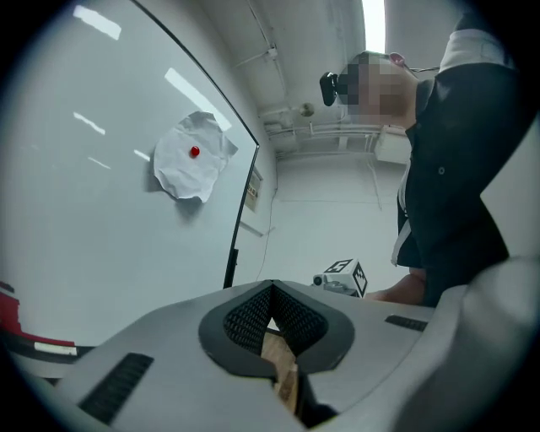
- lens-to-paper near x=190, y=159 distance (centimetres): 32.5
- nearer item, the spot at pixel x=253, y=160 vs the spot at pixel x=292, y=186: spot at pixel x=253, y=160
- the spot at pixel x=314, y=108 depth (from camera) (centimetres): 126.6
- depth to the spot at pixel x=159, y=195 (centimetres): 25.8
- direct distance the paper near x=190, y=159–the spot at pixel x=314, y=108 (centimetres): 171.4
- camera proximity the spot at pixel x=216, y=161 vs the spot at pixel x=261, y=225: spot at pixel x=216, y=161
